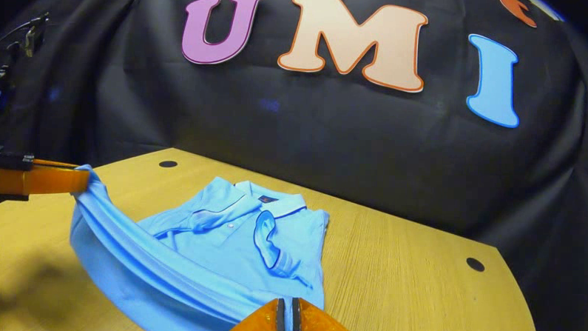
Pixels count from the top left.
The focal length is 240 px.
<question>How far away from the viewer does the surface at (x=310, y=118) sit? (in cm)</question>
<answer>Approx. 59.2cm.</answer>
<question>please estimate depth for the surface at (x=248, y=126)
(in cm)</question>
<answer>Approx. 64.8cm.</answer>
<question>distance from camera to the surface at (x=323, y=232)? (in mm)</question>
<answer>Approx. 408mm.</answer>
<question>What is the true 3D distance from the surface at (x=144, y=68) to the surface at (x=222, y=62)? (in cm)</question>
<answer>Approx. 32.5cm.</answer>
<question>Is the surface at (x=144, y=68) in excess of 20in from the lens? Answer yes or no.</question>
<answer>Yes.</answer>
